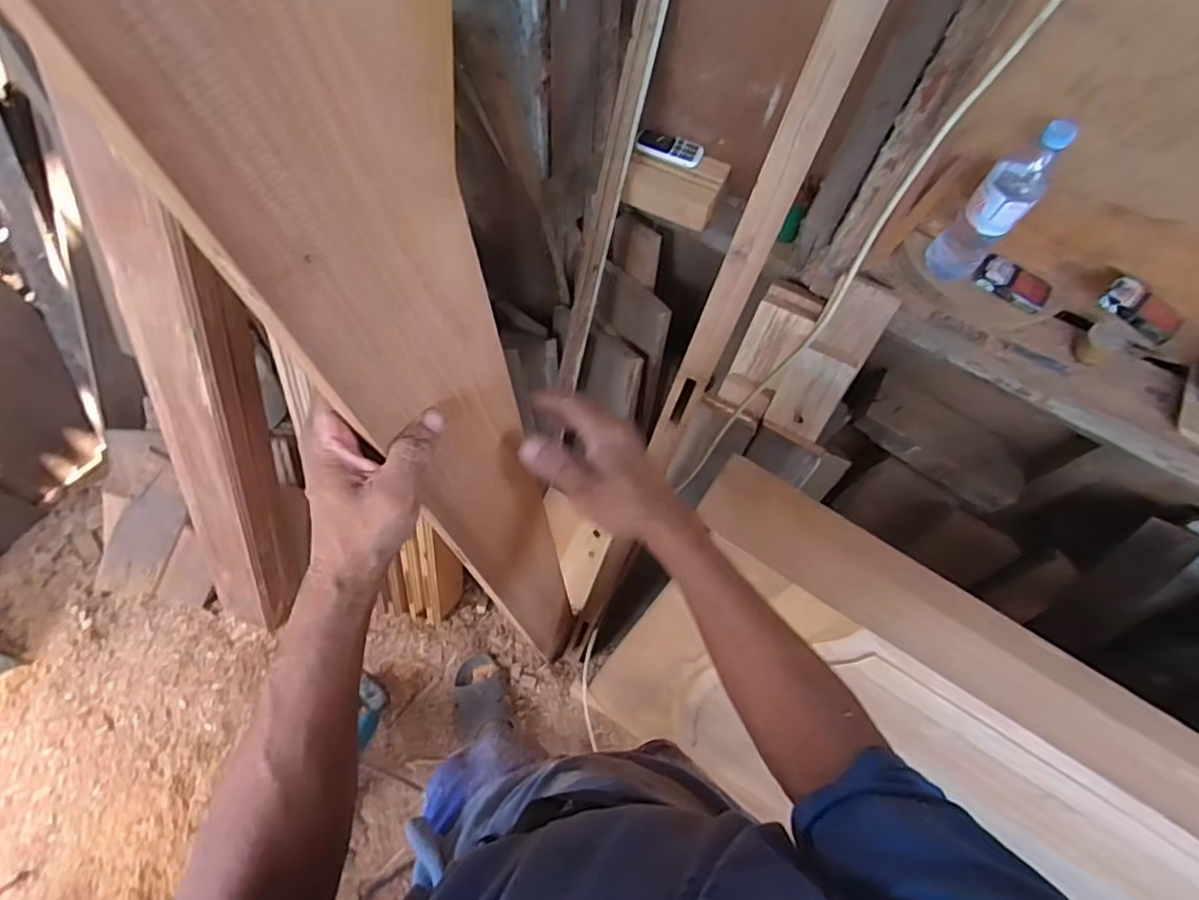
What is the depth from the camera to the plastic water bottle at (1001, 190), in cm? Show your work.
Edge pixels: (1071, 120), (934, 279)
Actual size parallel to the image plane ≈ 27.5 cm
Apparent size = sqrt((1071 - 934)^2 + (279 - 120)^2) = 210 px
Focal length ≈ 600 px
Depth = focal length * actual size / apparent size = 600 * 27.5 / 210 = 78.6 cm
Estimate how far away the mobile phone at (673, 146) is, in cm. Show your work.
Edge pixels: (636, 137), (702, 159)
Actual size parallel to the image plane ≈ 11.2 cm
Apparent size = sqrt((702 - 636)^2 + (159 - 137)^2) = 70 px
Depth = focal length * actual size / apparent size = 600 * 11.2 / 70 = 96.0 cm
